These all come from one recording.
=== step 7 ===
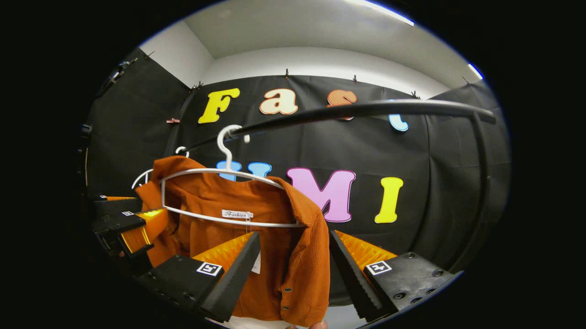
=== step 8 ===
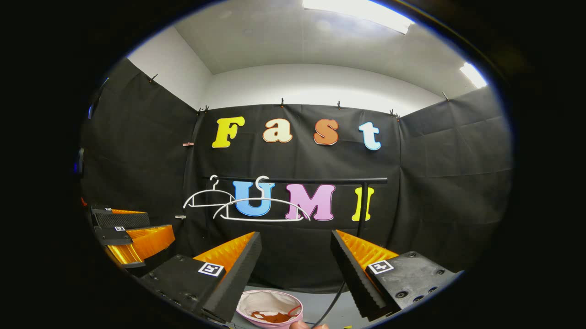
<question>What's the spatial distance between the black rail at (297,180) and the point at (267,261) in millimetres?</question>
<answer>922 millimetres</answer>
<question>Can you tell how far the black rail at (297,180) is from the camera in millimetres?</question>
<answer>470 millimetres</answer>
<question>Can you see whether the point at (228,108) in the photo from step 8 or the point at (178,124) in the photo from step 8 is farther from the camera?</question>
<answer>The point at (228,108) in the photo from step 8</answer>
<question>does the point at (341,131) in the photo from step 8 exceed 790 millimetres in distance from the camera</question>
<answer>Yes</answer>
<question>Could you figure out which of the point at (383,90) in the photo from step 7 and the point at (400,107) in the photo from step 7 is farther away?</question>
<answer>The point at (383,90) in the photo from step 7</answer>
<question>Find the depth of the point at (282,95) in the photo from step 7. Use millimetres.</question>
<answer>845 millimetres</answer>
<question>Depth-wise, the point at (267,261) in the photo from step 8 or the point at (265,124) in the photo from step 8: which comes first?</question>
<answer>The point at (267,261) in the photo from step 8</answer>
